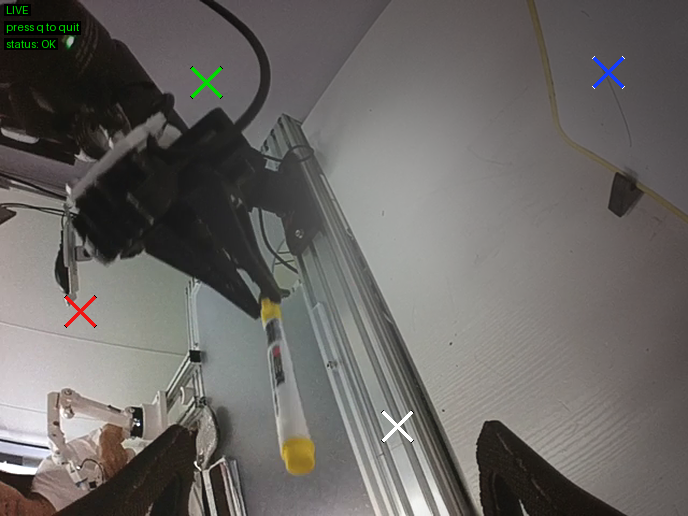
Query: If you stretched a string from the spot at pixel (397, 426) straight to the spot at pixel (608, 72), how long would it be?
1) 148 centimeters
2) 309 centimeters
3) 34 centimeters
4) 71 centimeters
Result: 3
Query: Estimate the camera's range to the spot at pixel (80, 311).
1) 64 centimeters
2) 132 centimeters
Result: 2
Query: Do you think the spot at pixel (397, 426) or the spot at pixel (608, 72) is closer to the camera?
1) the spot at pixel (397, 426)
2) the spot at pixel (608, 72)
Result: 2
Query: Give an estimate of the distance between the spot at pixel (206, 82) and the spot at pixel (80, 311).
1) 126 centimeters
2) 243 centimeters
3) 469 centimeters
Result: 1
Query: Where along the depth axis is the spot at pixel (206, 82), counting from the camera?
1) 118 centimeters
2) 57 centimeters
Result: 2
